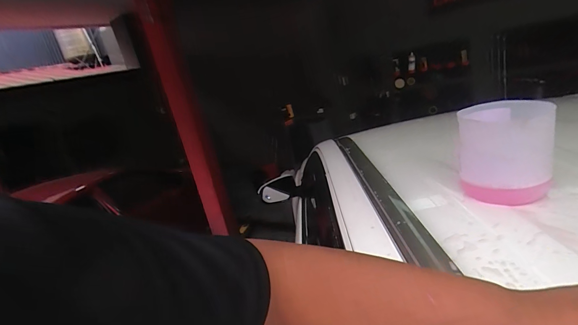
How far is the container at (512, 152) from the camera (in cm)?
59.1
